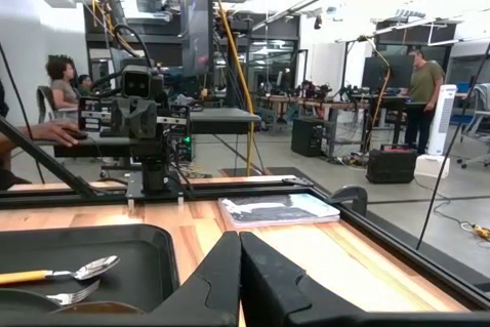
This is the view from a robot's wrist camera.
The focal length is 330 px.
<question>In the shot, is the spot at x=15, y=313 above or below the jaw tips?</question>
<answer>Below</answer>
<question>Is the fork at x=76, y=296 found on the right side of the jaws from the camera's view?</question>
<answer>No</answer>
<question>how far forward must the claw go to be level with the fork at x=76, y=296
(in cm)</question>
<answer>24.0 centimetres</answer>
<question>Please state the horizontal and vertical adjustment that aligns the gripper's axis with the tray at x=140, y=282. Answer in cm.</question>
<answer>10.3 centimetres left, 22.3 centimetres down</answer>
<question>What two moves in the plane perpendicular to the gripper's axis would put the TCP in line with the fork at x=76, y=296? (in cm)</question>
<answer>17.6 centimetres left, 21.8 centimetres down</answer>
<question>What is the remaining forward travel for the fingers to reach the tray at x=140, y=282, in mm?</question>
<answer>277 millimetres</answer>
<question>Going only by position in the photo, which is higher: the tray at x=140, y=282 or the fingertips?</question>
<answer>The fingertips</answer>
